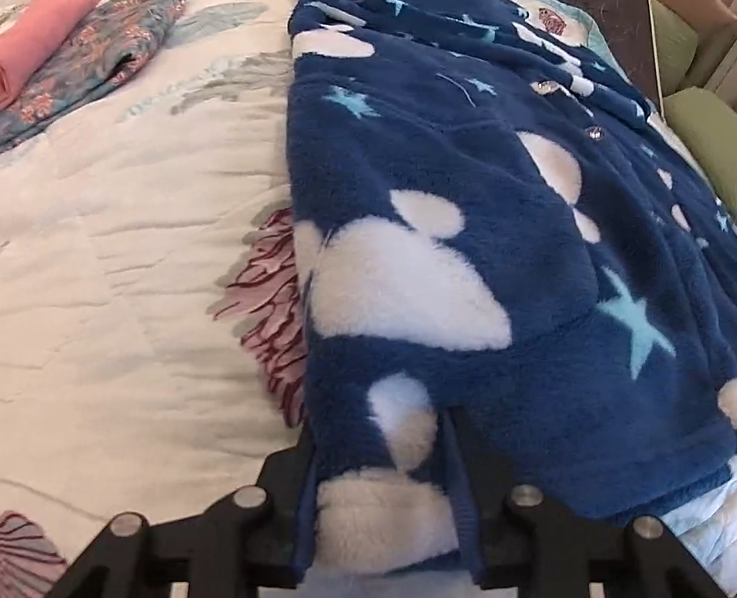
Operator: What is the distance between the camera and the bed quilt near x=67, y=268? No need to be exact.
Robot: approximately 134 mm
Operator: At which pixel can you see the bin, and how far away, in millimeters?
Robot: I can't see the bin here.
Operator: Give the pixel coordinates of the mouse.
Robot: This image doesn't seem to have a mouse in it.
